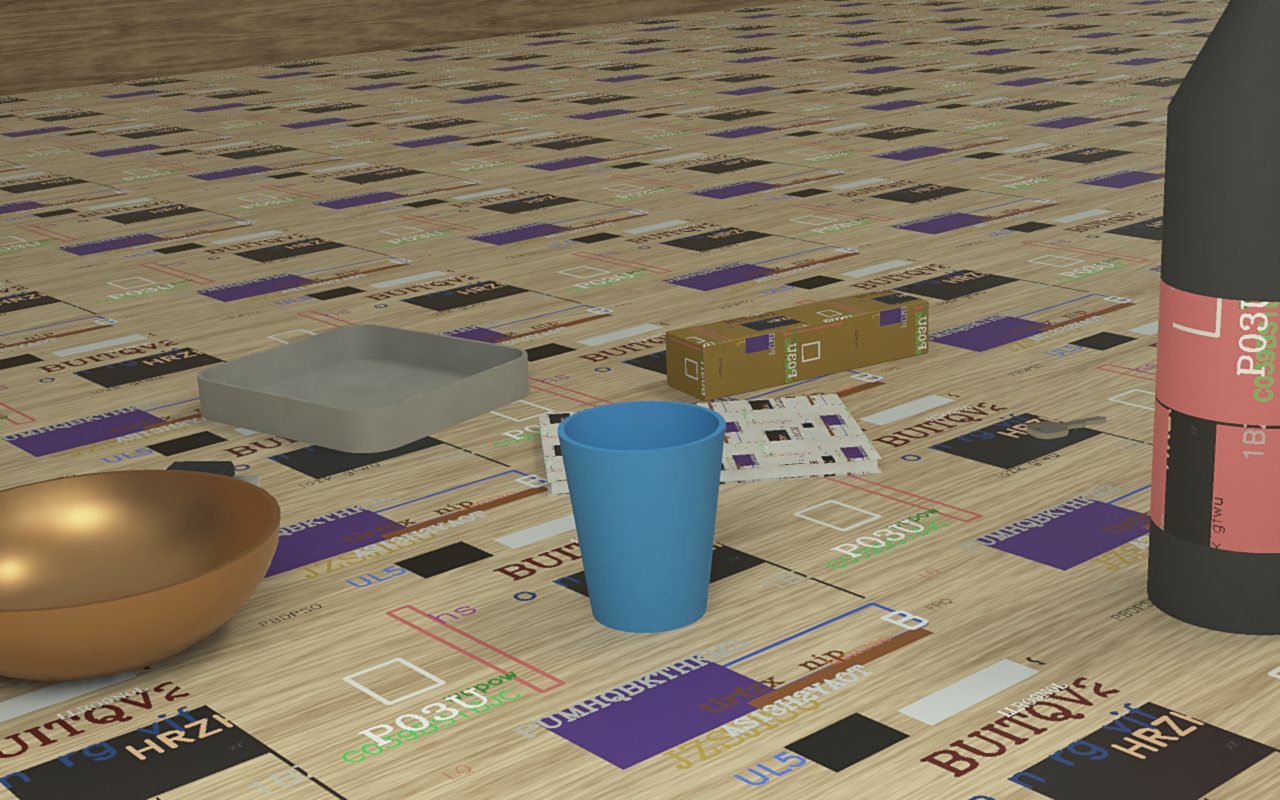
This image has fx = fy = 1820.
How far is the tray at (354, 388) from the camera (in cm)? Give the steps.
True span ≈ 21.8 cm
Edges: (198, 388), (528, 388)
Span in the image = 528 − 198 = 330 px
Depth = focal length × true span ÷ span in the image = 1820 × 21.8 ÷ 330 = 120.2 cm
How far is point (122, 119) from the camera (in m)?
2.69
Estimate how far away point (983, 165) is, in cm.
201.6
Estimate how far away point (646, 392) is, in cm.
122.8
